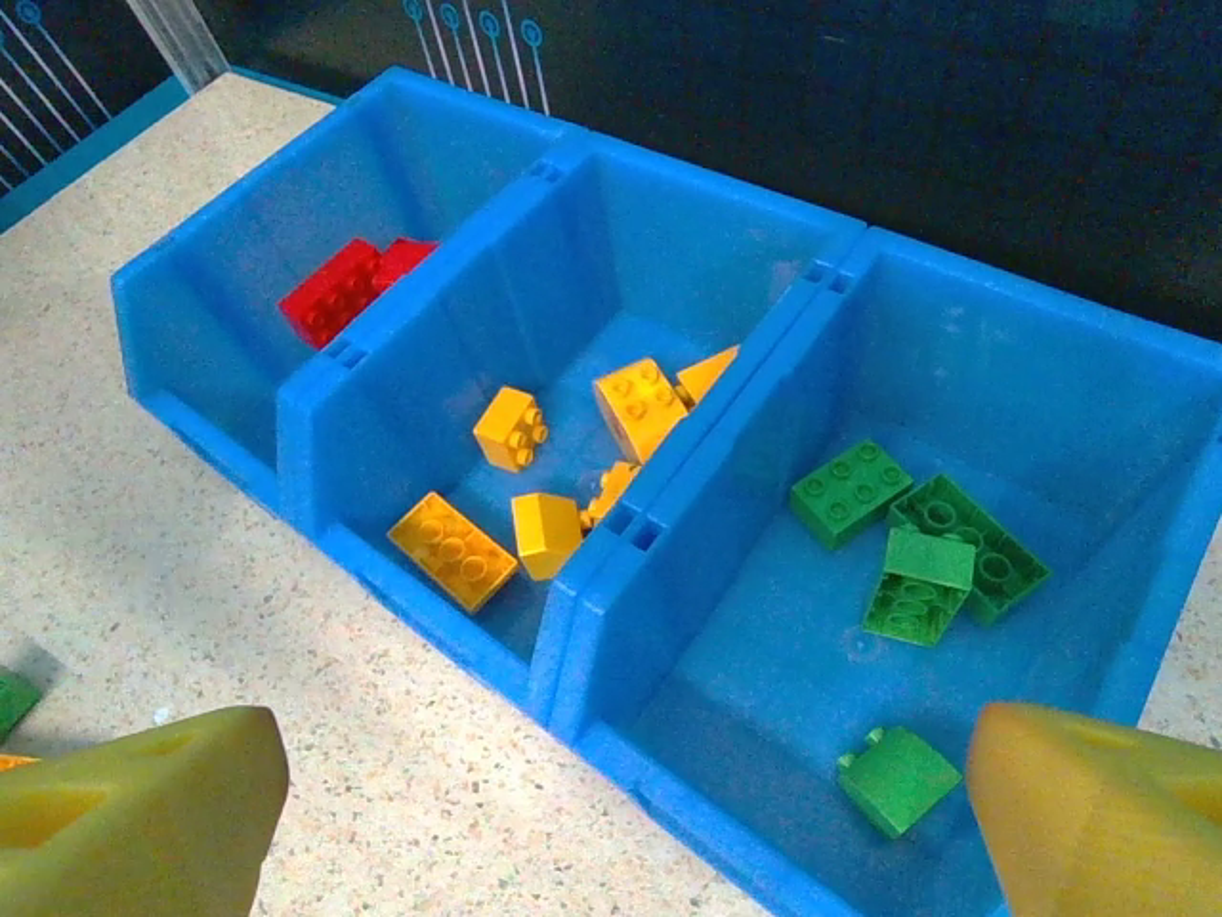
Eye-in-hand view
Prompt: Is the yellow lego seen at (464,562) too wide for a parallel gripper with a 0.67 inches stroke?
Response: Yes

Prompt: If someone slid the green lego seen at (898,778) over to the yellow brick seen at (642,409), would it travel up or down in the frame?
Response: Up

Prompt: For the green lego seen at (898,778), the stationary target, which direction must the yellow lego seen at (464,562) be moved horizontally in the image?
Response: Right

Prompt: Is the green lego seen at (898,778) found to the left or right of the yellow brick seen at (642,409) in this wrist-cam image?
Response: Right

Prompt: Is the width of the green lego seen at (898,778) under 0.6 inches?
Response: No

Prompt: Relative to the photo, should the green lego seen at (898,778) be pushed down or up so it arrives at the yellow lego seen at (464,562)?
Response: Up

